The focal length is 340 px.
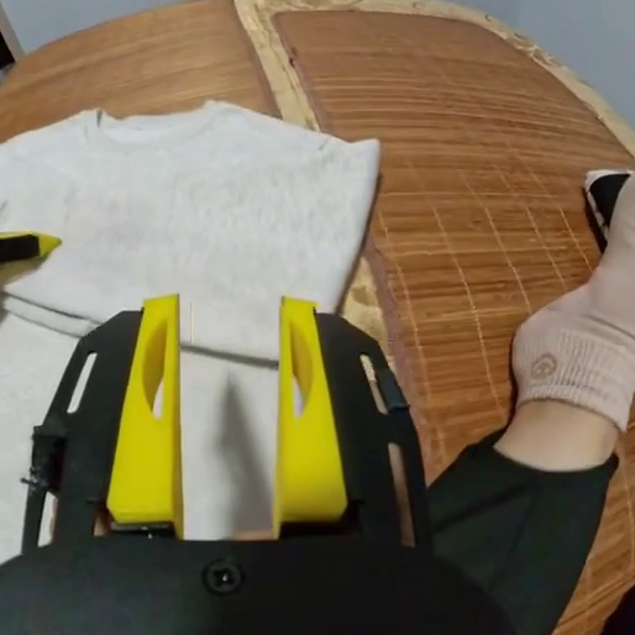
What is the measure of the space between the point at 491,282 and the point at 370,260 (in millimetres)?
138

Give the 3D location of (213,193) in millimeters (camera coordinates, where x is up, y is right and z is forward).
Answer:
(152, -122, 388)

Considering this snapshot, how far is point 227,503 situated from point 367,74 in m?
0.71

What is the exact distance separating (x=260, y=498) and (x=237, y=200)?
313mm

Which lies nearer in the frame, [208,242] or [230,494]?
[230,494]

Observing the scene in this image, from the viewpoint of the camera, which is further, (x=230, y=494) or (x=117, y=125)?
(x=117, y=125)

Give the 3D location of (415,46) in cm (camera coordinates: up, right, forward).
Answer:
(63.2, 27.6, 67.6)

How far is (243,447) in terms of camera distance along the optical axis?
263mm

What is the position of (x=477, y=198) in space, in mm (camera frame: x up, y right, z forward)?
(149, 214, 419)

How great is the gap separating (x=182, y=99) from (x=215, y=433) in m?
0.57

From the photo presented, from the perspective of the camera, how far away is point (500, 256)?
379 millimetres

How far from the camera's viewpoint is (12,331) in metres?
0.29

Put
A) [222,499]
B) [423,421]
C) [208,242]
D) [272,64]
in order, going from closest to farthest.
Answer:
[222,499], [423,421], [208,242], [272,64]

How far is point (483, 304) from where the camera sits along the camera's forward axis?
1.147 feet

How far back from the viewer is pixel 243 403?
28.0 centimetres

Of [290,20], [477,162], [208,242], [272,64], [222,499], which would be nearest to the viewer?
[222,499]

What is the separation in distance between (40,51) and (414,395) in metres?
1.58

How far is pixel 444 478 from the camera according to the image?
0.24 m

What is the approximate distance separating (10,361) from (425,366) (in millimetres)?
433

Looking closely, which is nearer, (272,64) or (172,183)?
(172,183)

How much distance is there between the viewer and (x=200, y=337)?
304 mm

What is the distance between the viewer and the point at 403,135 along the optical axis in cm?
47.3

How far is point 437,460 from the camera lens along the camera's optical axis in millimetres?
278
